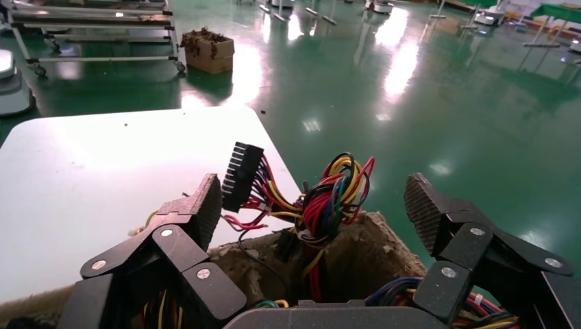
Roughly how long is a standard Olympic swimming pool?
A standard Olympic swimming pool is 50 metres long.

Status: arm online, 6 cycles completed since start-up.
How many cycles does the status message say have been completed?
The status message says 6 cycles have been completed.

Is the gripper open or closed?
Open

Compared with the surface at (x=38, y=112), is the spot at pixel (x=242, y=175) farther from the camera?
no

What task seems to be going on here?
Picking up bundled cables

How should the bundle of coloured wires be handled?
Grip the bundle gently and lift it slowly so the wires don't snag or pull loose.

